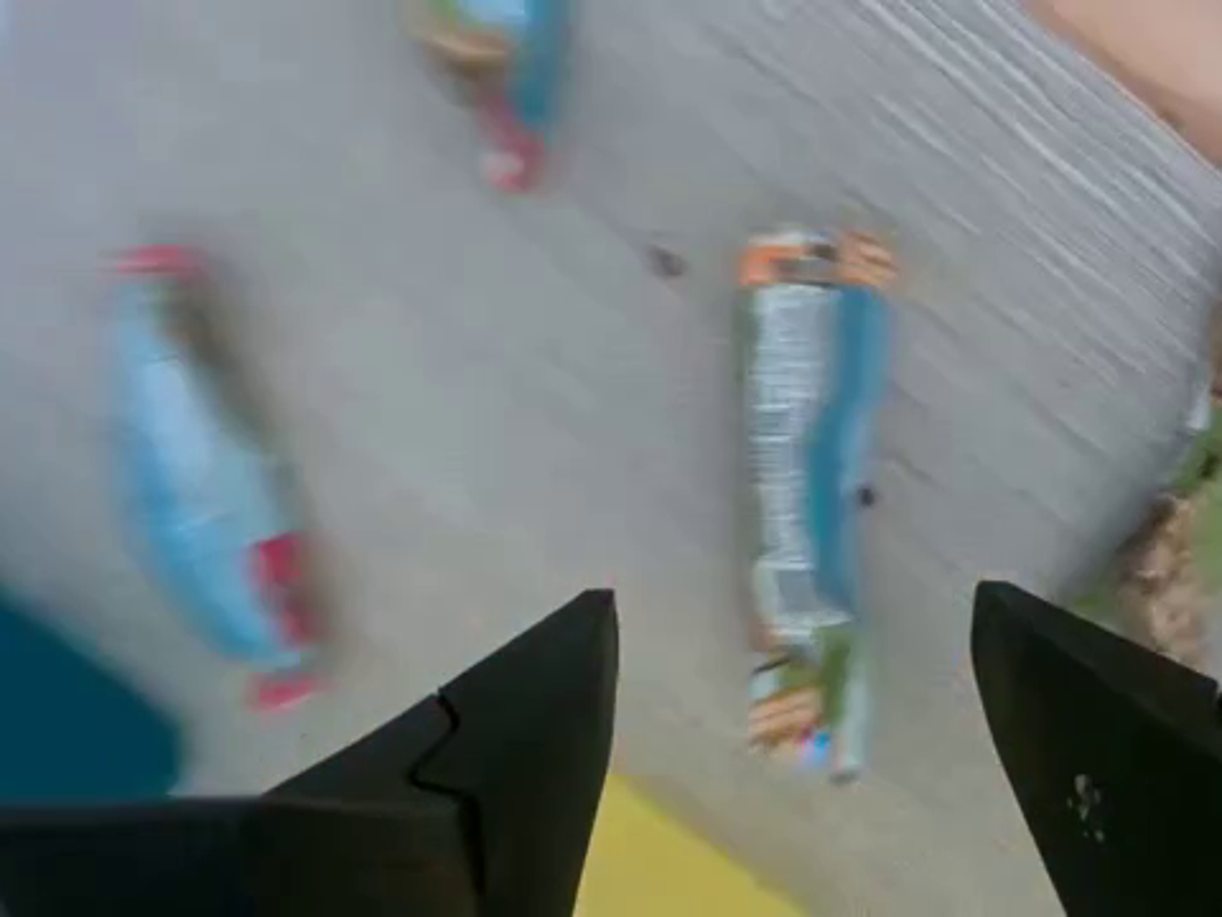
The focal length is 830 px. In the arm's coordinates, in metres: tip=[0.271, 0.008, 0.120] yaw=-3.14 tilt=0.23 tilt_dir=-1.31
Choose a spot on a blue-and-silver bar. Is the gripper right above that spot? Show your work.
Blue-and-silver bar: at (803, 520)
Spot straight below the gripper: (780, 486)
Gap right in the picture ~ 0.006 m
Gap up in the picture ~ -0.009 m
Picture right, in the arm's axes = (cos(yaw), sin(yaw)) = (cos(-3.14), sin(-3.14)) = (-1.000, -0.002)
Picture up, in the arm's axes = (-sin(yaw), cos(yaw)) = (0.002, -1.000)
Move = gap right * picture right + gap up * picture up = 0.006 * (-1.000, -0.002) + (-0.009) * (0.002, -1.000) = (-0.006, 0.009) m
New position = tip + move = (0.271, 0.008) + (-0.006, 0.009) = (0.265, 0.017) m
Distance to move = sqrt((-0.006)**2 + 0.009**2) = 0.011 m
Lined up (within 0.02 m)? 0.011 < 0.02, so yes
